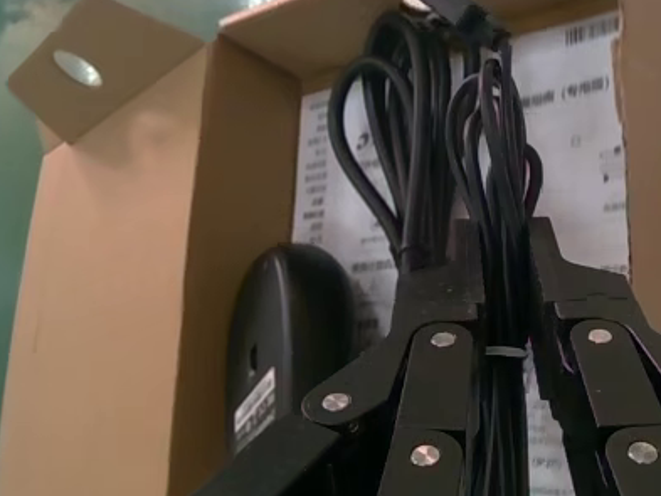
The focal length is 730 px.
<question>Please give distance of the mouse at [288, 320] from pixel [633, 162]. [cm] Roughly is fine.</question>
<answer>13 centimetres.</answer>
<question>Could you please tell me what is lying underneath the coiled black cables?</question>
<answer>A white sheet with printed text is underneath the coiled black cables.</answer>
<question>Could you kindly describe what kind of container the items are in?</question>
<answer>The items are in an open brown cardboard box.</answer>
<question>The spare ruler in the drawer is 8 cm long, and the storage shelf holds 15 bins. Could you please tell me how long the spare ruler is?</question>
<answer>The spare ruler is 8 cm long.</answer>
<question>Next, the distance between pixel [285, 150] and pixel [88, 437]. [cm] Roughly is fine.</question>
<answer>16 centimetres.</answer>
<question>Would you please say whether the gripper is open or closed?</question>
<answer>Closed around a cable bundle</answer>
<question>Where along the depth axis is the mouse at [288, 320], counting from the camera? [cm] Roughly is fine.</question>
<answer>26 centimetres.</answer>
